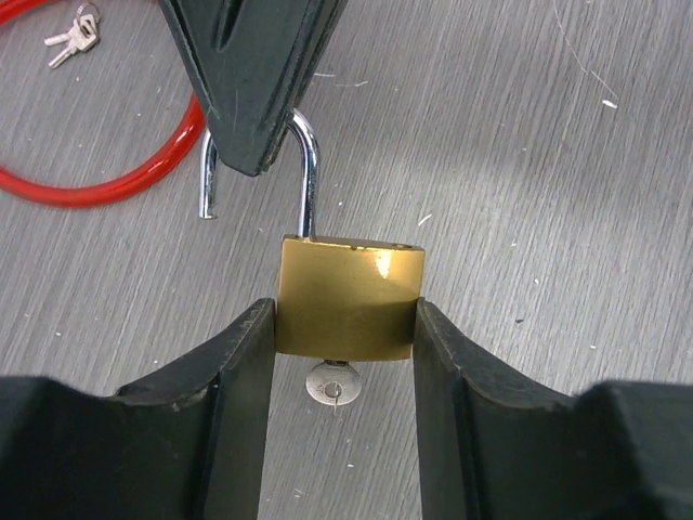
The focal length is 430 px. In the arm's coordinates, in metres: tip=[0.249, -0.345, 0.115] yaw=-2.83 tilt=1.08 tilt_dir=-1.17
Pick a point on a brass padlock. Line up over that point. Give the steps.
Brass padlock: pixel (349, 290)
Going straight down, the gripper lands at: (340, 309)
Gap right in the picture: about 0.005 m
Gap up in the picture: about 0.005 m
Picture right, in the arm's axes = (cos(yaw), sin(yaw)) = (cos(-2.83), sin(-2.83)) = (-0.952, -0.307)
Picture up, in the arm's axes = (-sin(yaw), cos(yaw)) = (0.307, -0.952)
Move = gap right * picture right + gap up * picture up = 0.005 * (-0.952, -0.307) + 0.005 * (0.307, -0.952) = (-0.003, -0.006) m
Goal = tip + move = (0.249, -0.345) + (-0.003, -0.006) = (0.246, -0.351) m
Distance to move = sqrt((-0.003)^2 + (-0.006)^2) = 0.007 m
Lined up already (within 0.02 m)? 0.007 < 0.02, so yes
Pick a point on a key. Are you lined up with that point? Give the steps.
Key: pixel (332, 384)
Going straight down, the gripper lands at: (340, 309)
Gap right in the picture: about -0.003 m
Gap up in the picture: about -0.025 m
Picture right, in the arm's axes = (cos(yaw), sin(yaw)) = (cos(-2.83), sin(-2.83)) = (-0.952, -0.307)
Picture up, in the arm's axes = (-sin(yaw), cos(yaw)) = (0.307, -0.952)
Move = gap right * picture right + gap up * picture up = -0.003 * (-0.952, -0.307) + (-0.025) * (0.307, -0.952) = (-0.005, 0.025) m
Goal = tip + move = (0.249, -0.345) + (-0.005, 0.025) = (0.244, -0.320) m
Distance to move = sqrt((-0.005)^2 + 0.025^2) = 0.025 m
Lined up (within 0.02 m)? 0.025 >= 0.02, so no
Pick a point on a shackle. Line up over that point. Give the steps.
Shackle: pixel (308, 163)
Going straight down, the gripper lands at: (340, 309)
Gap right in the picture: about -0.007 m
Gap up in the picture: about 0.045 m
Picture right, in the arm's axes = (cos(yaw), sin(yaw)) = (cos(-2.83), sin(-2.83)) = (-0.952, -0.307)
Picture up, in the arm's axes = (-sin(yaw), cos(yaw)) = (0.307, -0.952)
Move = gap right * picture right + gap up * picture up = -0.007 * (-0.952, -0.307) + 0.045 * (0.307, -0.952) = (0.020, -0.041) m
Goal = tip + move = (0.249, -0.345) + (0.020, -0.041) = (0.269, -0.386) m
Distance to move = sqrt(0.020^2 + (-0.041)^2) = 0.046 m
Lined up already (within 0.02 m)? 0.046 >= 0.02, so no
